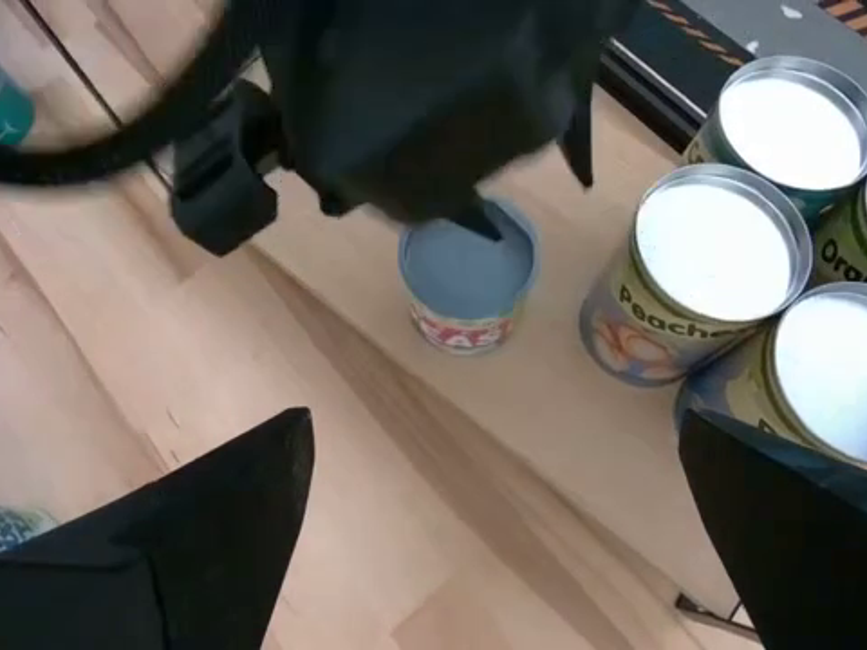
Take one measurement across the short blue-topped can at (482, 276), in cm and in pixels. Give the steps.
True span ≈ 6.2 cm
Opposite edges: (412, 300), (539, 258)
Apparent span = sqrt((539 - 412)^2 + (300 - 258)^2) = 134 px
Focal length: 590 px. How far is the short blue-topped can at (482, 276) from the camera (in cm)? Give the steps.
Distance from the camera = focal length * true span / apparent span = 590 * 6.2 / 134 = 27.3 cm
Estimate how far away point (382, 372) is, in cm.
35.5
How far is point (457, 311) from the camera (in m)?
0.264
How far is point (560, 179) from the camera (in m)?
0.353
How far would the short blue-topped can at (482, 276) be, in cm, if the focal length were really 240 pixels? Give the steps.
Distance from the camera = focal length * true span / apparent span = 240 * 6.2 / 134 = 11.1 cm
